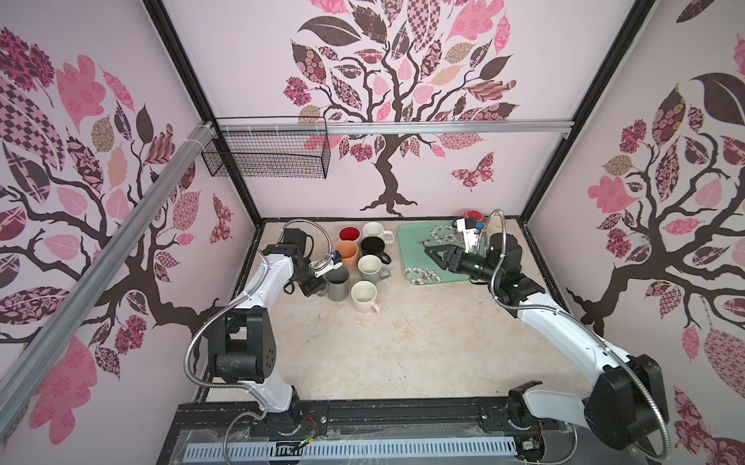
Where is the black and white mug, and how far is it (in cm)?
(370, 245), 101.6 cm
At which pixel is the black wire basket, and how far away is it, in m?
(299, 146), 0.961 m
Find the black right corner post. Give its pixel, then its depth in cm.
(615, 57), 77.9 cm
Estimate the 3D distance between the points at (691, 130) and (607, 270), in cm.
38.9
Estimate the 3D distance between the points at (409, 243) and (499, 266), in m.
0.568
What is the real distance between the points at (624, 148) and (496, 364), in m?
0.712
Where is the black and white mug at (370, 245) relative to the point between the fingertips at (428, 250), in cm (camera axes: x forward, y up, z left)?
25.0, 1.1, 16.8
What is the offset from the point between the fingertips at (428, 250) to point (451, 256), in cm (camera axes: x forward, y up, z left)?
-8.3, -1.5, -4.0
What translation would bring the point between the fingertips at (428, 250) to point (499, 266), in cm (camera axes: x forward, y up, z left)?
-16.2, -3.1, -12.4
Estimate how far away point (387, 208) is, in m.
1.245
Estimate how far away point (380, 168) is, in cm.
109.8
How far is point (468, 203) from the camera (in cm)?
123.2
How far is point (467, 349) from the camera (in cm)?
87.6
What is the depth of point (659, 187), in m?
0.685
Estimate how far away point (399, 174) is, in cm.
111.9
